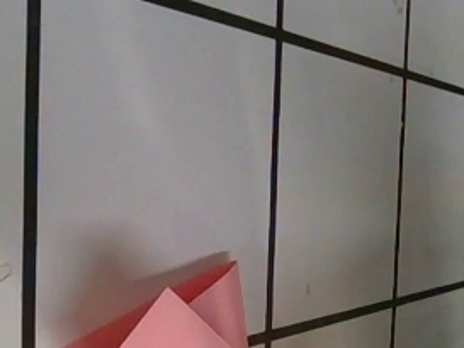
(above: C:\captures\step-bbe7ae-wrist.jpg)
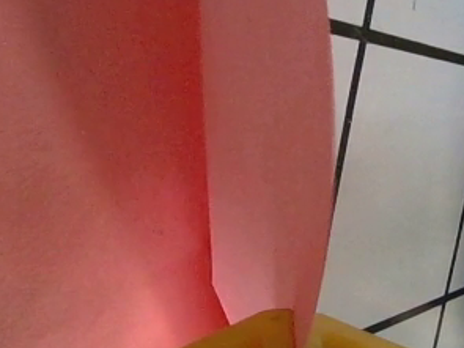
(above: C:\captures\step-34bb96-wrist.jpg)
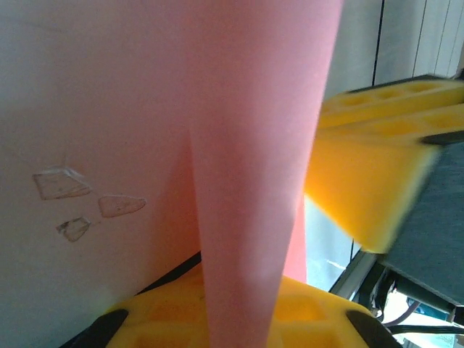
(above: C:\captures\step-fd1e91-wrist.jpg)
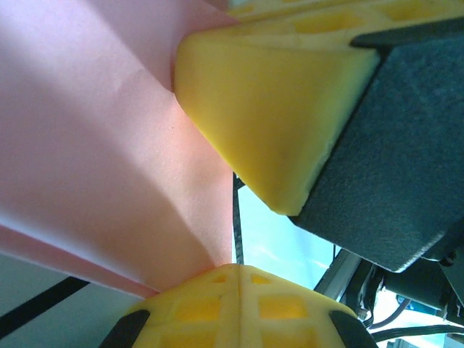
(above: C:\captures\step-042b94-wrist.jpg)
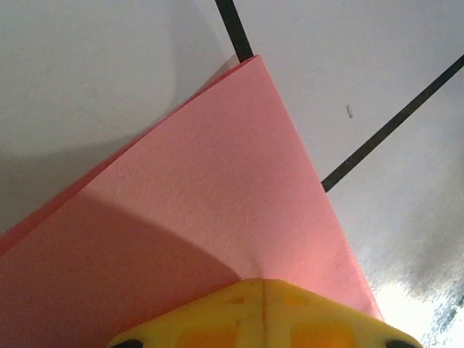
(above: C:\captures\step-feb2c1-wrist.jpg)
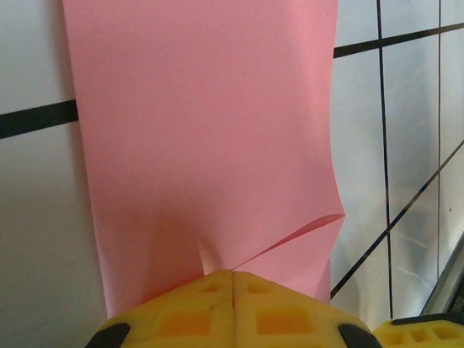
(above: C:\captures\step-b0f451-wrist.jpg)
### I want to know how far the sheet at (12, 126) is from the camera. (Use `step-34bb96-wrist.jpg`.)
10.8 centimeters

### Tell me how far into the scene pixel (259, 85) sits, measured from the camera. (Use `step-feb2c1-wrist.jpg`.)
8.3 centimeters

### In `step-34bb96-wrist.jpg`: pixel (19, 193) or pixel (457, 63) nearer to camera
pixel (19, 193)

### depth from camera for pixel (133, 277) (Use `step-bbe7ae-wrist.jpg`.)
17.5 centimeters

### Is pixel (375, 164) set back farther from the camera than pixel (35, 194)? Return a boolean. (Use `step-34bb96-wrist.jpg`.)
true

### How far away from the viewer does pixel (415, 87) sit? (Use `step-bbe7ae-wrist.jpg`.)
31.9 centimeters

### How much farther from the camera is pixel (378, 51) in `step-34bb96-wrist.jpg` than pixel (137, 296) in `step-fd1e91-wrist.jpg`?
11.2 centimeters

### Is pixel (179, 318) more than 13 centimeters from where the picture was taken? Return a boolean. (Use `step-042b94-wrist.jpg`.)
false

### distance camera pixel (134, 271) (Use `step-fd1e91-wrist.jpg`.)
7.1 centimeters

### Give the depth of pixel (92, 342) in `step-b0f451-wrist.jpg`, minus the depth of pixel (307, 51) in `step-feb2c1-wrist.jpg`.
-3.1 centimeters

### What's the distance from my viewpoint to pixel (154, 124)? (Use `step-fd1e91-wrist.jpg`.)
6.6 centimeters

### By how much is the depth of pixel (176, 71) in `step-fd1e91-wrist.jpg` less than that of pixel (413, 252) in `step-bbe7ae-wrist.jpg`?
25.7 centimeters

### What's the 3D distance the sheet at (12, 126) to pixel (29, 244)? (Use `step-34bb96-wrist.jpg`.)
2.3 centimeters

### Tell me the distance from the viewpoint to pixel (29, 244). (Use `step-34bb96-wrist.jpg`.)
11.8 centimeters

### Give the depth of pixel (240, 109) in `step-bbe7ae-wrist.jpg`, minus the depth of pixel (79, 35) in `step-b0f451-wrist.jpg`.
15.0 centimeters

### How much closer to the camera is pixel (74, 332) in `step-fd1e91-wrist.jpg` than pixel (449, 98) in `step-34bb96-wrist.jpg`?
16.0 centimeters

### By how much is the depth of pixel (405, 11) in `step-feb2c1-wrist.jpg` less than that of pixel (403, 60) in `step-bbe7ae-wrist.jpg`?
20.0 centimeters

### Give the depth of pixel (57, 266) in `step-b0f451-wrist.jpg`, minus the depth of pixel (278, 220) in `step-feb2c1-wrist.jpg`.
-2.8 centimeters

